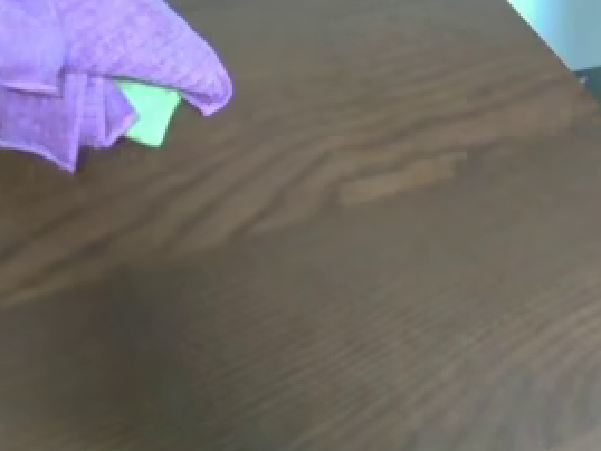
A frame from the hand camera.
Which lies at a shorter distance from the camera: the spot at pixel 409,150 or the spot at pixel 282,447?
=> spot at pixel 282,447
Of the spot at pixel 224,445 and the spot at pixel 566,206, which lies nearer to the camera?
=> spot at pixel 224,445
Would you say the spot at pixel 168,56 or the spot at pixel 456,141 is farther from the camera?
=> spot at pixel 456,141
Looking at this photo, what's the depth of the spot at pixel 177,159? Measure in millimeters. Just the number.
=> 452
